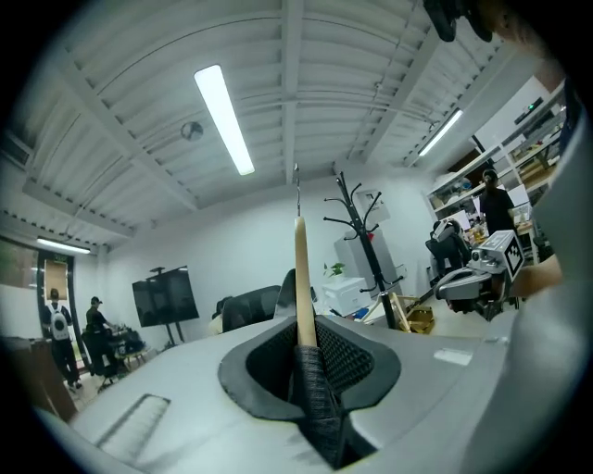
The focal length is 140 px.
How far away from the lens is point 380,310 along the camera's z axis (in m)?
0.876

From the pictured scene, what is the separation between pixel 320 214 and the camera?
2.157m

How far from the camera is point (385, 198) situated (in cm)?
213.2

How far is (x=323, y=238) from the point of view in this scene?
2.064 metres

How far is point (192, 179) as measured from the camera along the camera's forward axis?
5.338 ft

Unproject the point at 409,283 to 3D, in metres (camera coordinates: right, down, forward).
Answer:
(1.786, 0.728, 1.867)

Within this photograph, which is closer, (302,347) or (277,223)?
(302,347)

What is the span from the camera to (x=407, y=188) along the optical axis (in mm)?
2308

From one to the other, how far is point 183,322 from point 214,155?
241.6 centimetres

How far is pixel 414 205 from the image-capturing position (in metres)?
2.224

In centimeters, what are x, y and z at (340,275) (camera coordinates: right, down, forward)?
(38.9, 34.1, 125.2)

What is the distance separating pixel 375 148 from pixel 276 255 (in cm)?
233.0

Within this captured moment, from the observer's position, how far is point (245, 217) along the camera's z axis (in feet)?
6.779

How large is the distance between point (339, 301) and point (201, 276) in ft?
6.312

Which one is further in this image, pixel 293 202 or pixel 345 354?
pixel 293 202

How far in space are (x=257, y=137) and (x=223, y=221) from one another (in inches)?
51.57

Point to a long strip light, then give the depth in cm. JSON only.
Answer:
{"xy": [223, 118], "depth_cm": 77.7}

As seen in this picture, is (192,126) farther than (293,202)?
No
